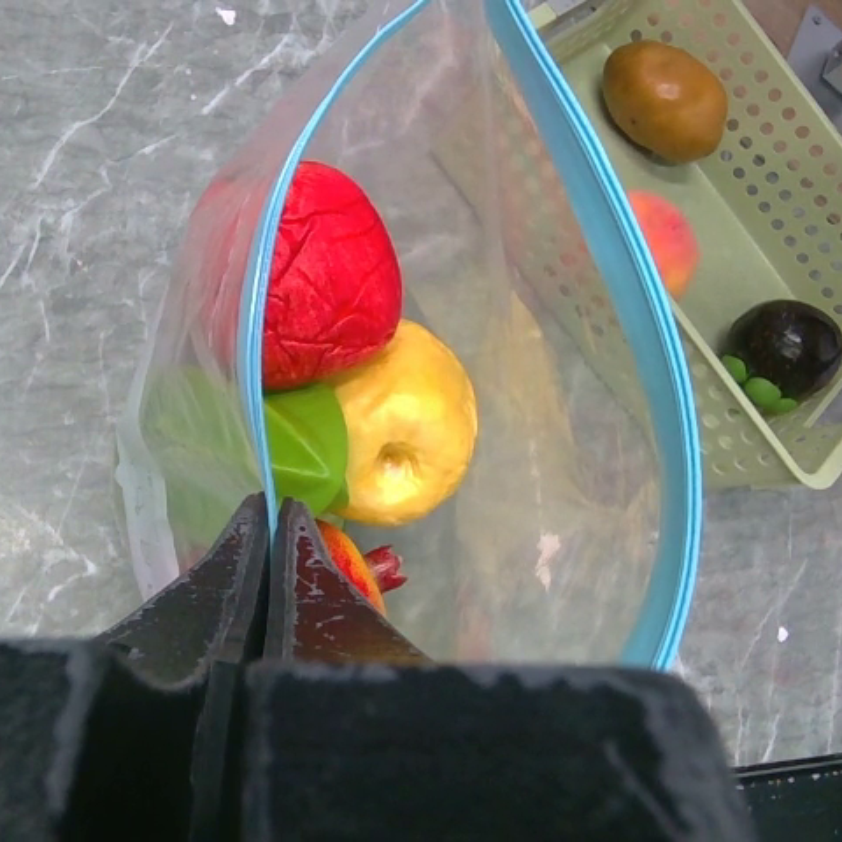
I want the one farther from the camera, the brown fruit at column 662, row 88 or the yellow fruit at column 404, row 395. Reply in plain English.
The brown fruit.
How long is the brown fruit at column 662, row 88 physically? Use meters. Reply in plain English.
Roughly 0.086 m at its longest.
